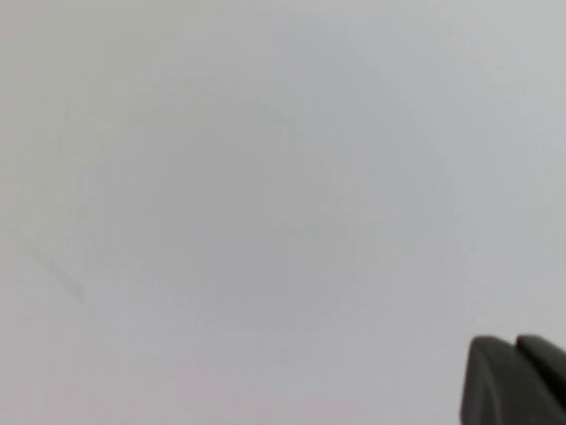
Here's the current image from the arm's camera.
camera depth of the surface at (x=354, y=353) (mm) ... 420
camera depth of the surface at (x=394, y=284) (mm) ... 413
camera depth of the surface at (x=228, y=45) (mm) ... 389
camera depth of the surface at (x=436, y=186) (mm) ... 403
